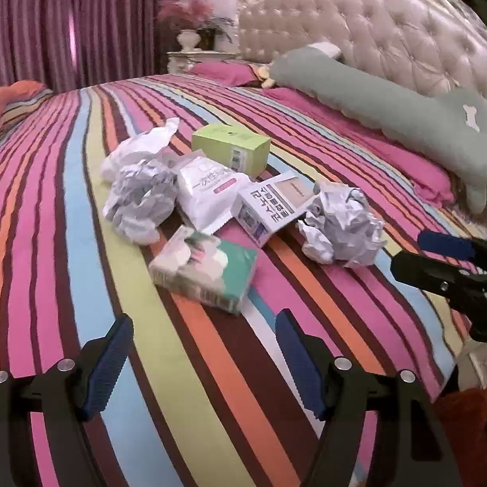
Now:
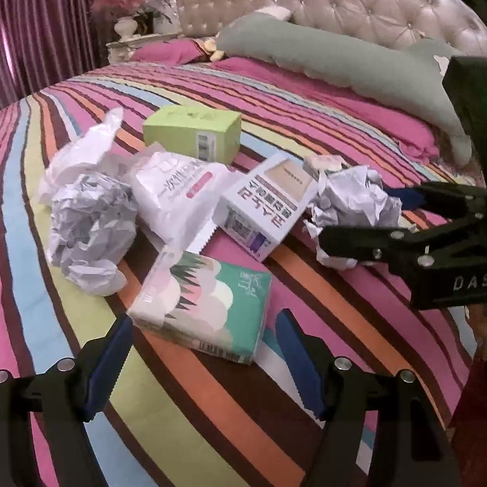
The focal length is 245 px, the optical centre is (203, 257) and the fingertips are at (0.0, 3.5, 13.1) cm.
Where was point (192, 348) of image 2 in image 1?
[196, 299]
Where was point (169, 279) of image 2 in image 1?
[183, 245]
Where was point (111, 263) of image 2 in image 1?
[152, 223]
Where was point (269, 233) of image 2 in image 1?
[268, 224]
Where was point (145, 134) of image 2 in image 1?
[192, 142]
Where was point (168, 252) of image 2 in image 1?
[184, 229]
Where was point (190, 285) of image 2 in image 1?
[197, 250]
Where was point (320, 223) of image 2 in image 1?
[310, 224]
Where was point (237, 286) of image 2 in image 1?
[232, 255]
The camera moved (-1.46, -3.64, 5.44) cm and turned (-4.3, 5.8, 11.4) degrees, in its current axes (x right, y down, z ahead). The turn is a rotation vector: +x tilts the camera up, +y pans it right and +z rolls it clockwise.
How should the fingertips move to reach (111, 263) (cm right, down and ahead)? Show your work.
Same point in image 1: (152, 223)
Lens distortion: small
With the camera's turn undone = (152, 223) rotated by (4.3, -5.8, -11.4) degrees = (117, 217)
Parallax in y = 217 - 263 = -46 px
Pixels from centre = 217 - 257 = -40 px
Depth = (focal length * move down - pixels from centre * move ahead) / parallax = (245 * (-3.64) - (-40) * 5.44) / (-46) = (-891.8 - (-217.6)) / (-46) = -674.2 / (-46) = 14.7 cm
Right of the camera: about -5.8 cm
Down from the camera: about 0.4 cm
Offset = (right, down, depth) - fingertips = (-5.8, 0.4, 14.7) - (0.0, 3.5, 13.1) = (-5.8, -3.1, 1.6) cm
Between the fingers? no
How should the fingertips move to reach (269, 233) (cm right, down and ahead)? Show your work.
Same point in image 1: (268, 224)
Lens distortion: small
With the camera's turn undone = (268, 224) rotated by (4.3, -5.8, -11.4) degrees = (233, 196)
Parallax in y = 196 - 233 = -37 px
Pixels from centre = 196 - 257 = -61 px
Depth = (focal length * move down - pixels from centre * move ahead) / parallax = (245 * (-3.64) - (-61) * 5.44) / (-37) = (-891.8 - (-331.84)) / (-37) = -559.96 / (-37) = 15.1 cm
Right of the camera = (x - centre x) * depth / focal length = (269 - 203) * 15.1 / 245 = 4.1 cm
Down from the camera = (y - centre y) * depth / focal length = (233 - 257) * 15.1 / 245 = -1.5 cm
Offset = (right, down, depth) - fingertips = (4.1, -1.5, 15.1) - (0.0, 3.5, 13.1) = (4.1, -5.0, 2.0) cm
Between the fingers? no
